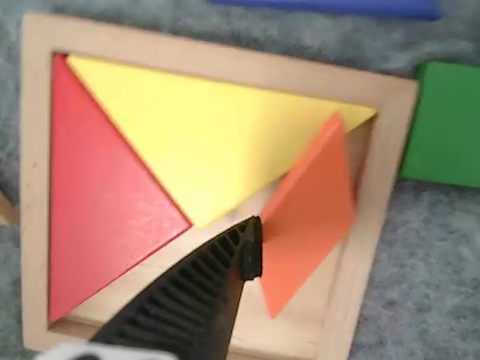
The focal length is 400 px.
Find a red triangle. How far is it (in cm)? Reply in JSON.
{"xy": [100, 193], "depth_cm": 14.2}
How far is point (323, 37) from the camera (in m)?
0.130
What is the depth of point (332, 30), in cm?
12.9
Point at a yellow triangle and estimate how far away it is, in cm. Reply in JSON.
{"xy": [219, 136], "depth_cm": 13.7}
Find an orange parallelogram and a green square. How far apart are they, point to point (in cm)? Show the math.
Orange parallelogram: at (305, 213), depth: about 13.4 cm
Green square: at (471, 124), depth: about 12.2 cm
Offset across the image: about 5.8 cm
Depth offset = 13.4 - 12.2 = 1.2 cm
Straight-line distance = sqrt(offset across the image^2 + depth offset^2) = sqrt(5.8^2 + 1.2^2) = 5.9 cm
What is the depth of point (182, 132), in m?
0.138
